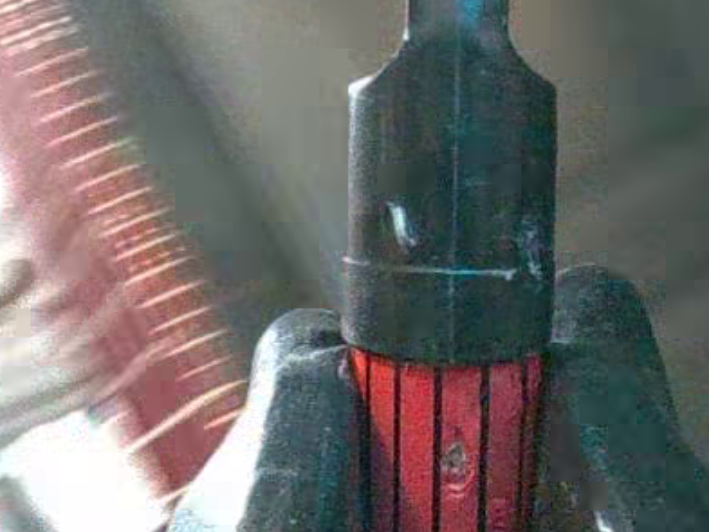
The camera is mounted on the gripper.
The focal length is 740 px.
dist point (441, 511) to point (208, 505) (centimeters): 2.5
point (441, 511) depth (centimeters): 7.5
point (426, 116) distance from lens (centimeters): 6.9
